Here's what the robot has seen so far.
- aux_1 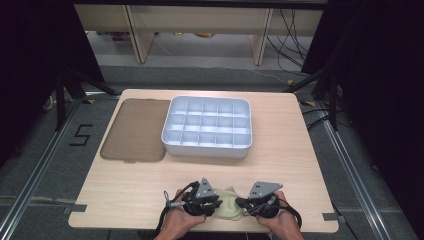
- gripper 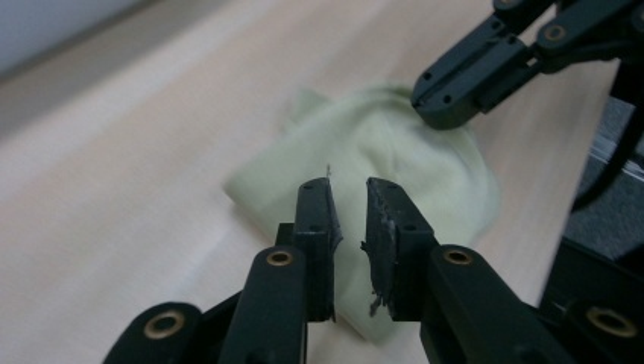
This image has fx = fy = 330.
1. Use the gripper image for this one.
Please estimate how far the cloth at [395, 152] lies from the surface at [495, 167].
5.8 centimeters.
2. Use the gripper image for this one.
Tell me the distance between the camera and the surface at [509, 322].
4.8 centimeters.
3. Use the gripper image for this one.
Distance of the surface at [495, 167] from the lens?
15.4 centimeters.
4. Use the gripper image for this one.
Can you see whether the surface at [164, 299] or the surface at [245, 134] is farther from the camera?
The surface at [245, 134].
